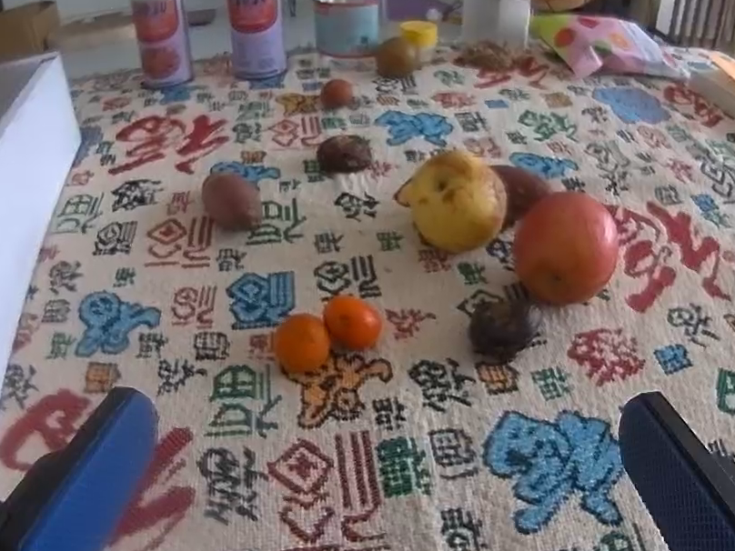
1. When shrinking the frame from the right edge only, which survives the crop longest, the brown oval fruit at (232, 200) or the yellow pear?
The brown oval fruit
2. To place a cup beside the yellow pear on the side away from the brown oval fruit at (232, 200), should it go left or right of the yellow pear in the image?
Right
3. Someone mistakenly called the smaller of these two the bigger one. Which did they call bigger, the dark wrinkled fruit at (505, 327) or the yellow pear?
The dark wrinkled fruit
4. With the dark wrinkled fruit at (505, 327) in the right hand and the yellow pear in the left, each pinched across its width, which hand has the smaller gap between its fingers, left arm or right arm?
Right arm
